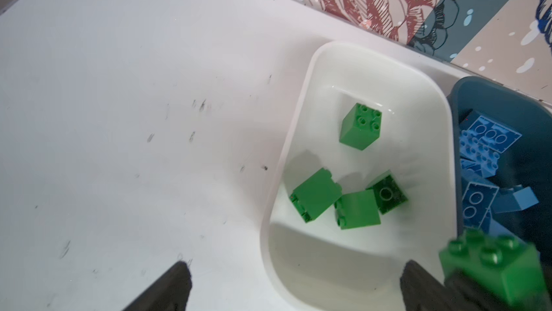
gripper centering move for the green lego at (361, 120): 7.6 cm right; 0.3 cm up
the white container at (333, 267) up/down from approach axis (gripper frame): 11.2 cm down
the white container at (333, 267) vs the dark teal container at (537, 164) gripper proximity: the white container
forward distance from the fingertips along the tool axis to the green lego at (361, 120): 16.2 cm
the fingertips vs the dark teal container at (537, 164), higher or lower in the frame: lower
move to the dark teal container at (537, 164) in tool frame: 31.7 cm right; 5.9 cm down; 17.7 cm forward
